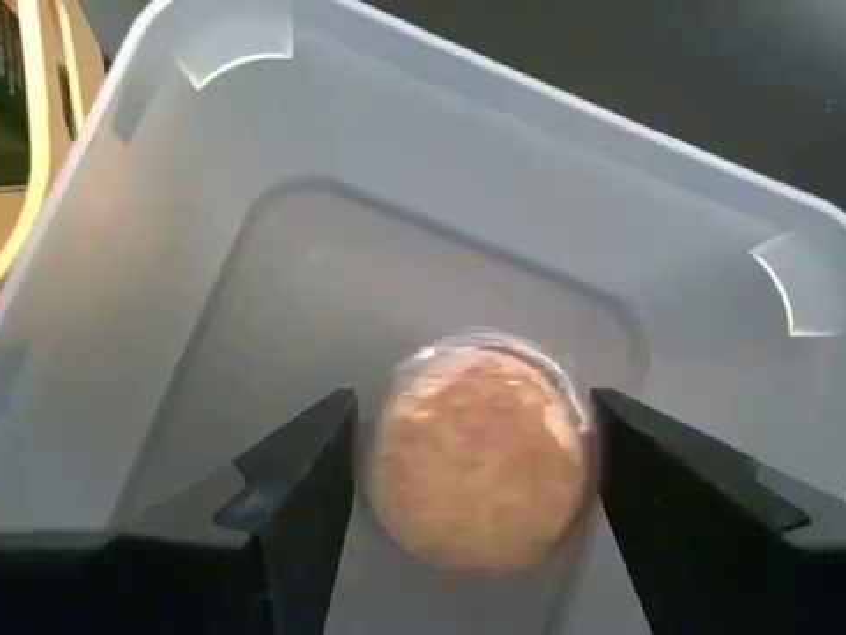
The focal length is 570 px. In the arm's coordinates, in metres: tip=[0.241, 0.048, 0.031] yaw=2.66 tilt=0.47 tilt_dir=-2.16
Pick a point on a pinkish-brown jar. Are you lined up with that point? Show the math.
Pinkish-brown jar: at (480, 454)
Where the gripper would land: (482, 416)
Offset right in the picture ≈ -0.005 m
Offset up in the picture ≈ -0.004 m
Picture right, in the arm's axes = (cos(yaw), sin(yaw)) = (cos(2.66), sin(2.66)) = (-0.886, 0.463)
Picture up, in the arm's axes = (-sin(yaw), cos(yaw)) = (-0.463, -0.886)
Move = offset right × picture right + offset up × picture up = -0.005 × (-0.886, 0.463) + (-0.004) × (-0.463, -0.886) = (0.006, 0.001) m
New position = tip + move = (0.241, 0.048) + (0.006, 0.001) = (0.247, 0.049) m
Length of the move = √(0.006² + 0.001²) = 0.006 m
Lined up (within 0.02 m)? 0.006 < 0.02, so yes
